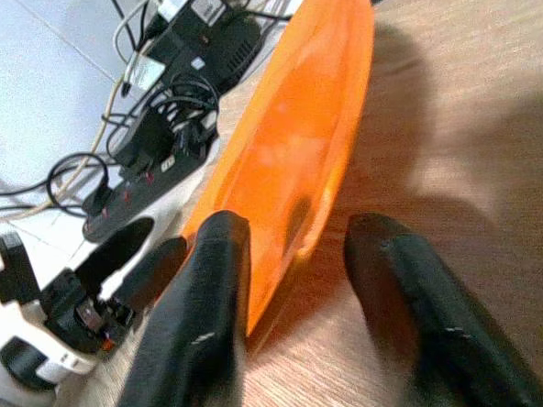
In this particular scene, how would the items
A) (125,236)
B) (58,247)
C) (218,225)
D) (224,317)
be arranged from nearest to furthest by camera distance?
(224,317) → (218,225) → (125,236) → (58,247)

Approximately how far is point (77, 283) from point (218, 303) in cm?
23.9

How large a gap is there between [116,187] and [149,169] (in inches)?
4.51

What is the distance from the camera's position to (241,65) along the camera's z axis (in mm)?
485

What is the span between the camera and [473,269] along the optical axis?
0.372 ft

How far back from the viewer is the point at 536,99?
13.4cm

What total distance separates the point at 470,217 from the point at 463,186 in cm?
1.4

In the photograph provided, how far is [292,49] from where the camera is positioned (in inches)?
9.42

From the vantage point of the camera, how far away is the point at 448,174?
5.54 inches

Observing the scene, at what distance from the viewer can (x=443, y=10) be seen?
8.50 inches

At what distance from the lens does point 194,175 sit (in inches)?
15.85

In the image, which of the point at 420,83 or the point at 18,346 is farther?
the point at 18,346

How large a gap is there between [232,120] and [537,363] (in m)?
0.314

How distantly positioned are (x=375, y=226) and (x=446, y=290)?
2.6 cm

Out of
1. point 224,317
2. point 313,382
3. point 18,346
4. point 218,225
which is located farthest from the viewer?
point 18,346

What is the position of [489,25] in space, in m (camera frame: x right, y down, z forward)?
(0.108, -0.088, 0.179)

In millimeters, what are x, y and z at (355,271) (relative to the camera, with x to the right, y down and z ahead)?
(22, 18, 97)

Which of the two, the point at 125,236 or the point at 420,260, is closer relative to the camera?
the point at 420,260

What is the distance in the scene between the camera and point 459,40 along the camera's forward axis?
189 millimetres

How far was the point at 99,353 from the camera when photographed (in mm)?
260

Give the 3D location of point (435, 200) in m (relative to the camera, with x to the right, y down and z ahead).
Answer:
(0.062, -0.001, 0.138)

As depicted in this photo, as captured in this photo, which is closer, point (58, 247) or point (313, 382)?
point (313, 382)

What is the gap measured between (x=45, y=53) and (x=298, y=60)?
1.721ft
